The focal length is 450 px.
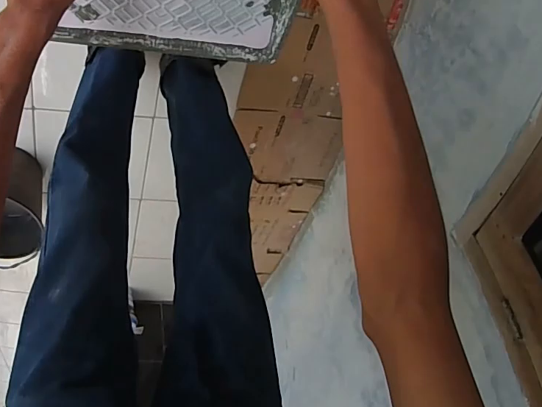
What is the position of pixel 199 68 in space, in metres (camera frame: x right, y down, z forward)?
(-0.135, -0.258, 0.834)

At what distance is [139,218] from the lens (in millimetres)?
1342

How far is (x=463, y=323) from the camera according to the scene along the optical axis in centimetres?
79.8

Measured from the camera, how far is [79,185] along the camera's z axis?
0.528 metres

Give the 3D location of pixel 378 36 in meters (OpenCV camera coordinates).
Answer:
(0.079, -0.110, 0.292)

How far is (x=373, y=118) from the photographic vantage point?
0.304 metres

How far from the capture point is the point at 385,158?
0.306 metres

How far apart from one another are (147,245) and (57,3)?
119.7 centimetres

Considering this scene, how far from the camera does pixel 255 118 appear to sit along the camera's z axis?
3.778 ft

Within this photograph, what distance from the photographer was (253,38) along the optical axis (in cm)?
49.9

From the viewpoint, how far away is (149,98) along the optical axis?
1.058 meters

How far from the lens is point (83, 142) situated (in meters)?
0.562

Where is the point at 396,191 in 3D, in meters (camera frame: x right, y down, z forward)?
(0.087, -0.006, 0.305)
